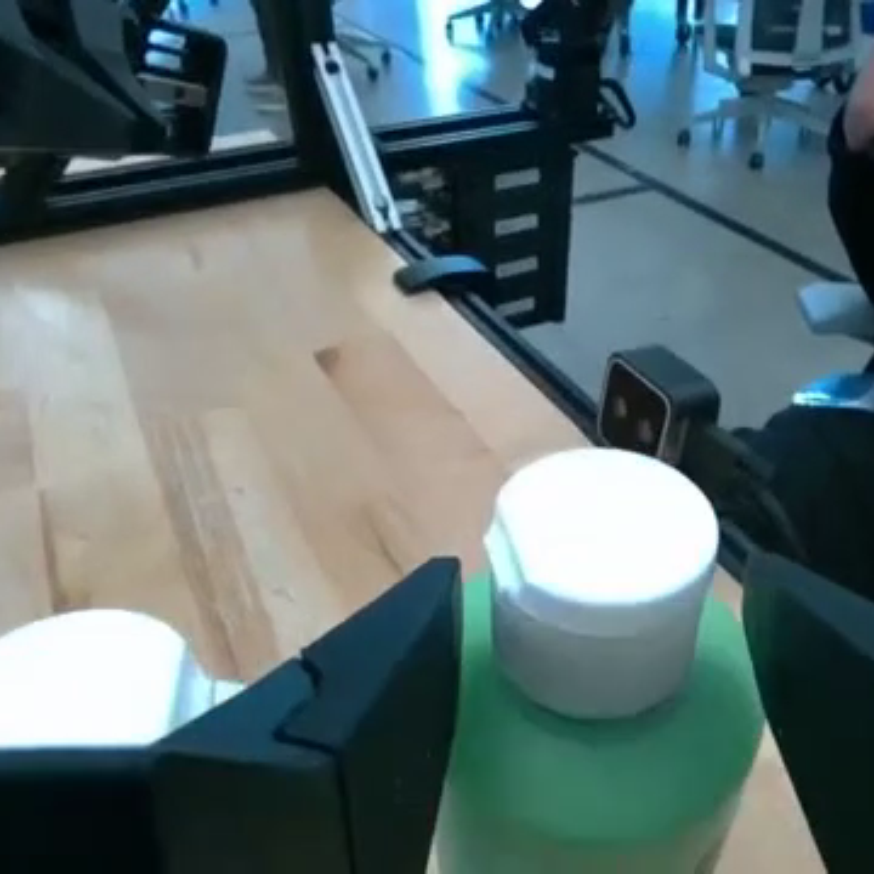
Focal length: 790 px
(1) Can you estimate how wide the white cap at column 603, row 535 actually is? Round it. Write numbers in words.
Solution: One inch.
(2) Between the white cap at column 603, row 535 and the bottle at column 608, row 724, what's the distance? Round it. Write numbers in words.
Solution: One inch.
